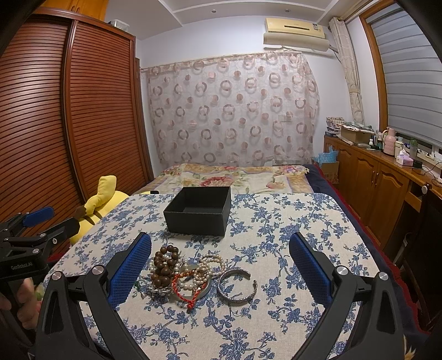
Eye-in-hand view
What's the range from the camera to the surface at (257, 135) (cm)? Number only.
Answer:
209.0
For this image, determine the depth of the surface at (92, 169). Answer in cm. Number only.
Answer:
83.4
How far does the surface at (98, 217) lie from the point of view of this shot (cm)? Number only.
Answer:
61.3
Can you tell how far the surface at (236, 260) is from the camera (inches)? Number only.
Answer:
11.0
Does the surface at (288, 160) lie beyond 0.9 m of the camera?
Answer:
yes
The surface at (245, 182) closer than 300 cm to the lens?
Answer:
yes
